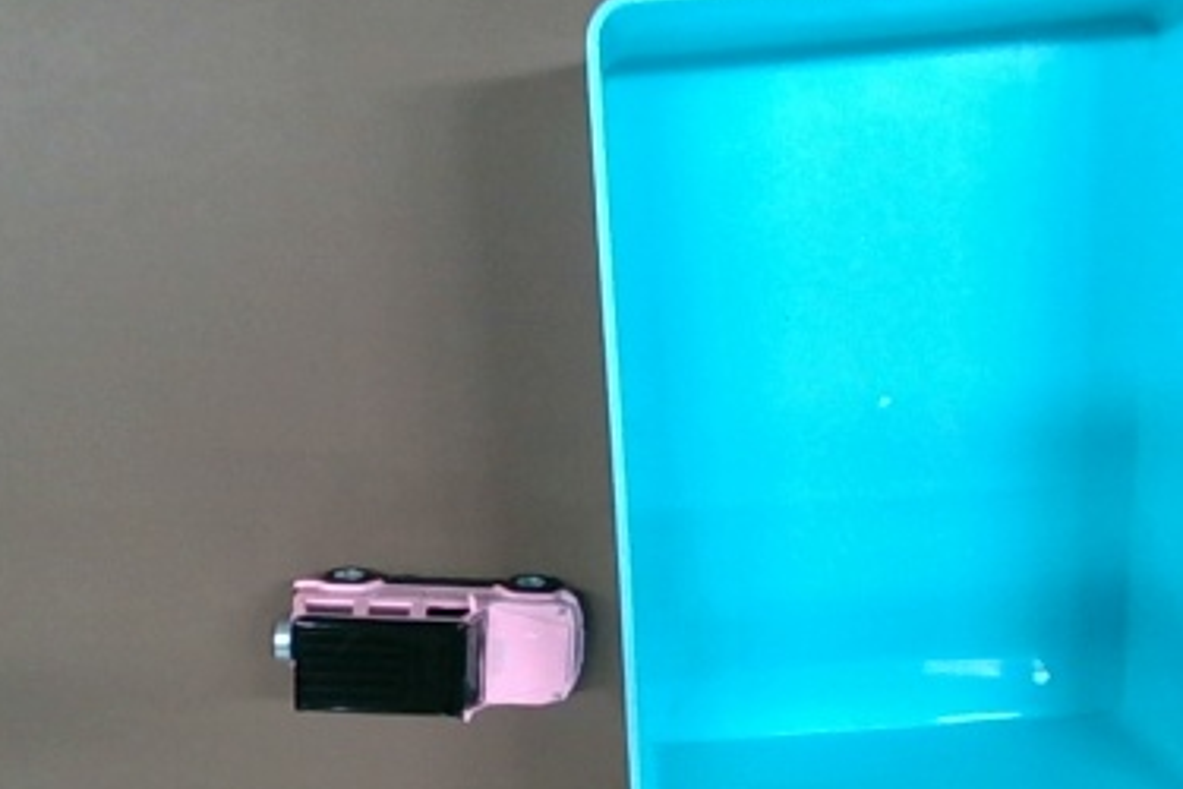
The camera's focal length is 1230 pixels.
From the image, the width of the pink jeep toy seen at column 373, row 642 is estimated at 0.057 m.
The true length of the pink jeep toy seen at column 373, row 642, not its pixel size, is 0.130 m.
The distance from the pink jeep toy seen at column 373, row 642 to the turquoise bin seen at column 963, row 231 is 0.293 m.
